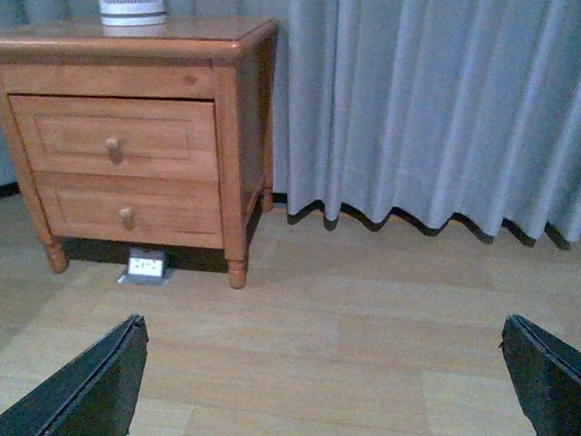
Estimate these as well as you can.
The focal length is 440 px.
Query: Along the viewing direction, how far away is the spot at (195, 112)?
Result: 73.0 centimeters
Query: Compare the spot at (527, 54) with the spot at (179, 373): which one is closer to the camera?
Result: The spot at (179, 373)
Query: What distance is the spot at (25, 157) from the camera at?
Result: 80.7 centimeters
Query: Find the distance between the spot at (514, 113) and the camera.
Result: 92.8 centimeters
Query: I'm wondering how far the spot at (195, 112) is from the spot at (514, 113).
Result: 66.0 centimeters
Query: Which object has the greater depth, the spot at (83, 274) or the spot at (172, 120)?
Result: The spot at (83, 274)
